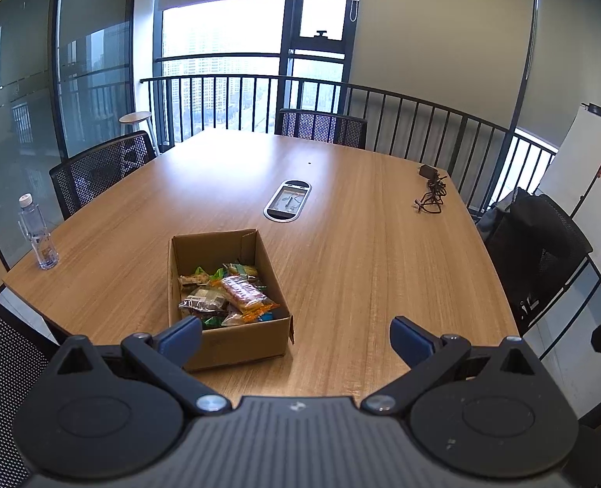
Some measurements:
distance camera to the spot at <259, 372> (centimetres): 39
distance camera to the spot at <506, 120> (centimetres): 163
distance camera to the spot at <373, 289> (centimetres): 56
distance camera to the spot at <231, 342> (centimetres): 35
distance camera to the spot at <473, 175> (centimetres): 189
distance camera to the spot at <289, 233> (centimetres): 68
